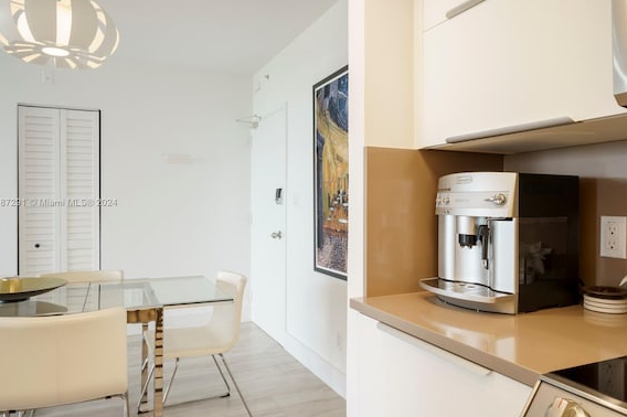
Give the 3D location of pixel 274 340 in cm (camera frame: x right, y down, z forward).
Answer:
(-36, 120, 403)

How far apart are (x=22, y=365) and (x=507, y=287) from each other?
1.80m

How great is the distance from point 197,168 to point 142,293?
84.5 inches

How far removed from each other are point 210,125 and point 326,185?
192cm

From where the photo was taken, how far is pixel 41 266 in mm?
3868

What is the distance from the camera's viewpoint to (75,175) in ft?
13.0

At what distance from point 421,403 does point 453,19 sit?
1230 mm

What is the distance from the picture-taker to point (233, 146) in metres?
4.57

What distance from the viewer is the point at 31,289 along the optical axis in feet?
7.47

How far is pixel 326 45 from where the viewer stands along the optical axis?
309cm

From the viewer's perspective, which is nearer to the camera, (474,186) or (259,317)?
(474,186)

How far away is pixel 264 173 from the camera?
426cm

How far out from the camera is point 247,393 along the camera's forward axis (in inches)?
114

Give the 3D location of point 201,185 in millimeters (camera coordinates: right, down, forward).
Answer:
(-1127, -229, 4458)

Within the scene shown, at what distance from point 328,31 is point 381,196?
190 centimetres

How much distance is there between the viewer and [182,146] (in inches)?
171

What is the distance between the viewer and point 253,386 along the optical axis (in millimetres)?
3007

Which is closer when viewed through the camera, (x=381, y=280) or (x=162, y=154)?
(x=381, y=280)

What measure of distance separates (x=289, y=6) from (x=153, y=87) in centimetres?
187

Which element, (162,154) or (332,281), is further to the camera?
(162,154)

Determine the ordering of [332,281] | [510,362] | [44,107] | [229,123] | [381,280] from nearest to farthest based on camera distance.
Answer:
[510,362] → [381,280] → [332,281] → [44,107] → [229,123]

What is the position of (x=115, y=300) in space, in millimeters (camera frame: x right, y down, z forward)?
(-1031, 480, 2330)

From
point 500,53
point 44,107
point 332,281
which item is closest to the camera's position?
point 500,53
